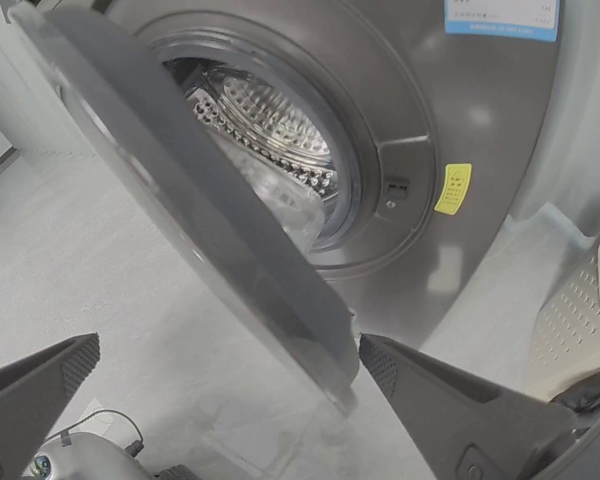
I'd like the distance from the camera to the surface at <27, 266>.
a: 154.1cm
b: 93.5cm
b
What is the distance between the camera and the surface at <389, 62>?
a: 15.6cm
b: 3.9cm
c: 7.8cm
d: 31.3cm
a
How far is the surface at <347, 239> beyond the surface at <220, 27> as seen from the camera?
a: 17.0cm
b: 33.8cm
a
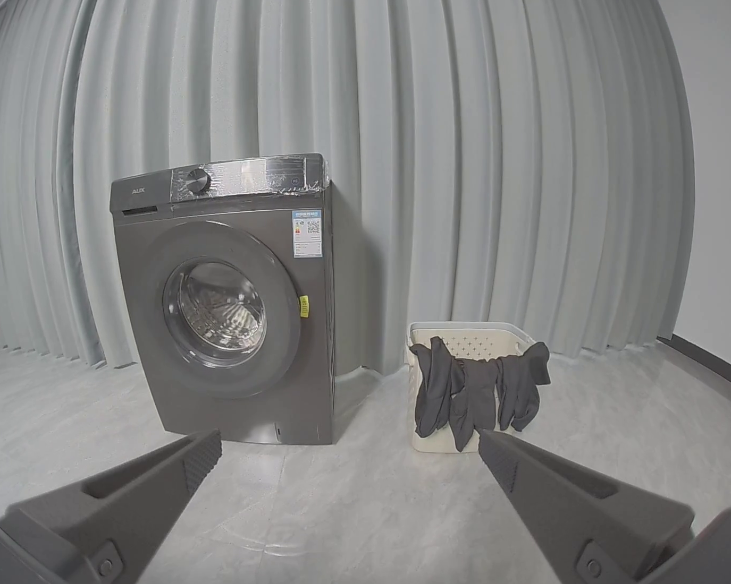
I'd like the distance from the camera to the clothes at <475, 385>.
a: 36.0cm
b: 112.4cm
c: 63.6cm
c
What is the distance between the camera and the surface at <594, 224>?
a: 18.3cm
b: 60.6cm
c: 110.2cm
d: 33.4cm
c
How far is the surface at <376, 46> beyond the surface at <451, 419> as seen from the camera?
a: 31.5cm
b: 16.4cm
b
